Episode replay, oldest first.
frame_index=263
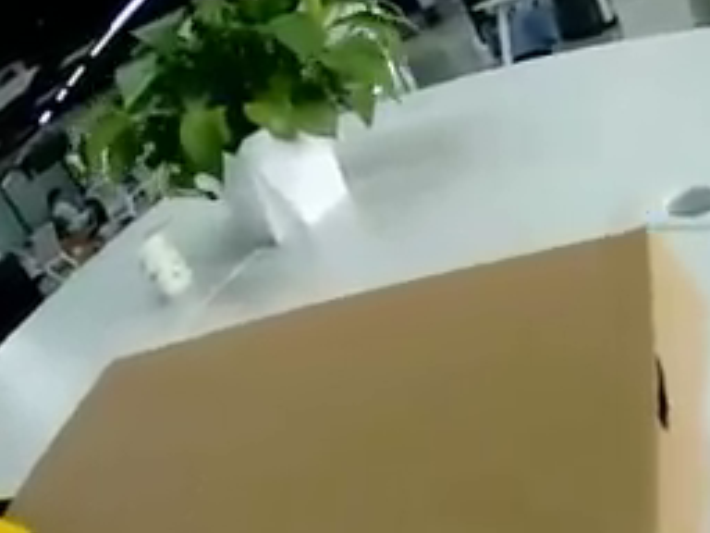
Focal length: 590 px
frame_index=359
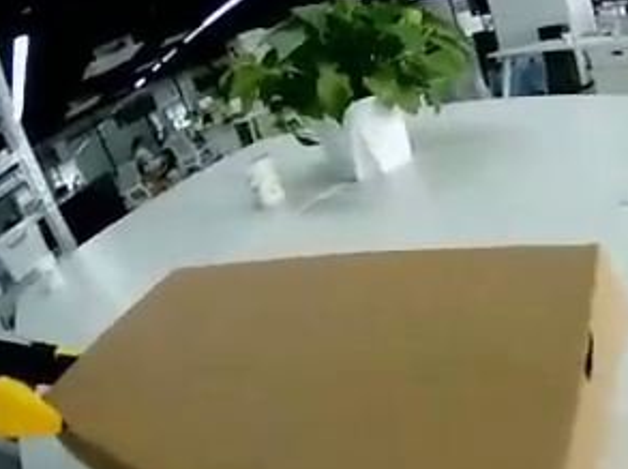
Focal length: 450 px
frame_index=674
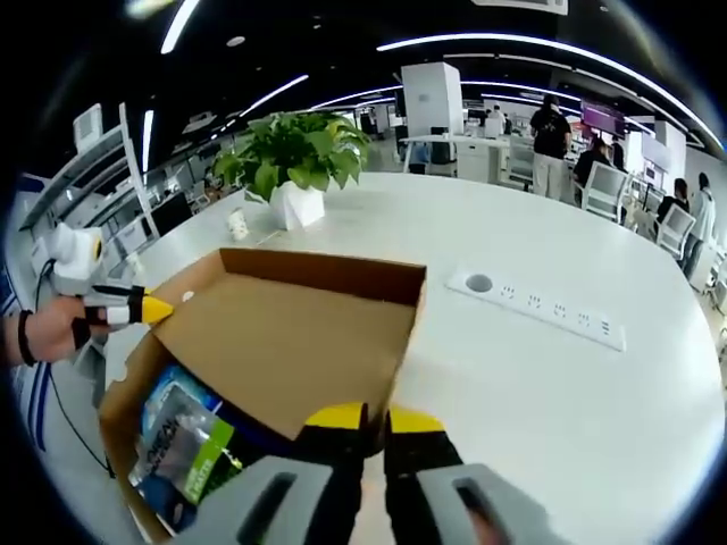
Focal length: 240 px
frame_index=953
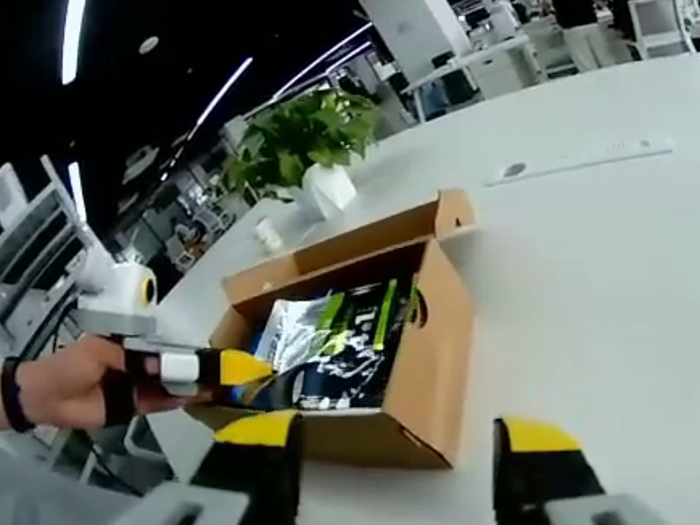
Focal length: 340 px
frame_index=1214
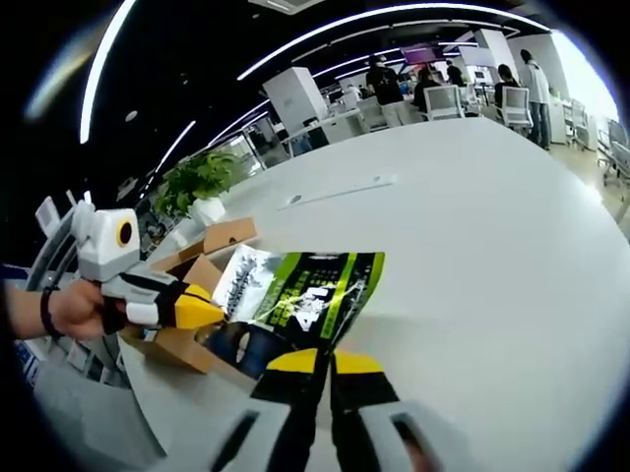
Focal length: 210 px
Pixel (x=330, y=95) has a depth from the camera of 193.8 in.
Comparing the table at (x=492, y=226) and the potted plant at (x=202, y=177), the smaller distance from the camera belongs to the table.
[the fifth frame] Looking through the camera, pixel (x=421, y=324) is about 6.3 in away.
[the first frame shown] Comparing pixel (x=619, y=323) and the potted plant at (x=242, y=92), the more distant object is the potted plant at (x=242, y=92).
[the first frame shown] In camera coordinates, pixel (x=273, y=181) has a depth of 25.4 in.
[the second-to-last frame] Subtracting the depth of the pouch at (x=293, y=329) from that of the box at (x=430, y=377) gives -4.3 in.
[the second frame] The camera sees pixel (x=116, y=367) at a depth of 8.5 in.
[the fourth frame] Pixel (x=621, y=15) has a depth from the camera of 51.7 in.
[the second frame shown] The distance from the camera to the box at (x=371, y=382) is 5.0 in.
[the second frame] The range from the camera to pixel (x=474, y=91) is 185.0 in.
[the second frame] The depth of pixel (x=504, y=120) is 32.6 in.
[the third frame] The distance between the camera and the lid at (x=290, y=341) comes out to 7.0 in.
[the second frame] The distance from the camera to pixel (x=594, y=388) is 4.0 in.
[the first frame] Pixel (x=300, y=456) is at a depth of 5.5 in.
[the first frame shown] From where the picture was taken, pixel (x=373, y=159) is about 32.5 in away.
